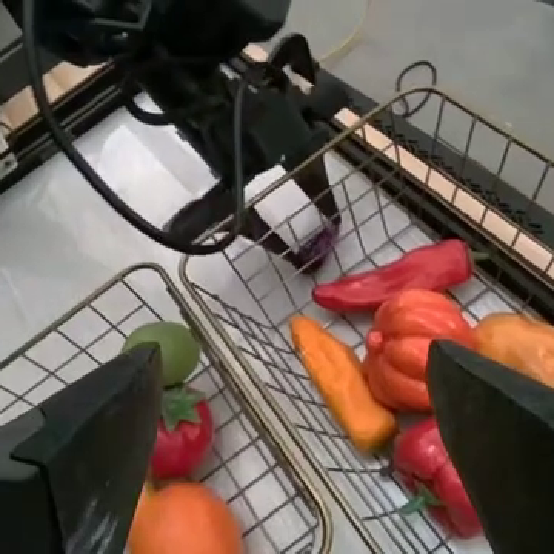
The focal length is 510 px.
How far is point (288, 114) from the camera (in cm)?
34.4
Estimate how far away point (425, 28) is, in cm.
181.9
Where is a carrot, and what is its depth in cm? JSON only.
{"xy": [330, 360], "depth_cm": 37.9}
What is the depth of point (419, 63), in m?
1.735
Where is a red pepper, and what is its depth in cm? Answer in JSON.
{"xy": [433, 268], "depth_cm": 38.0}
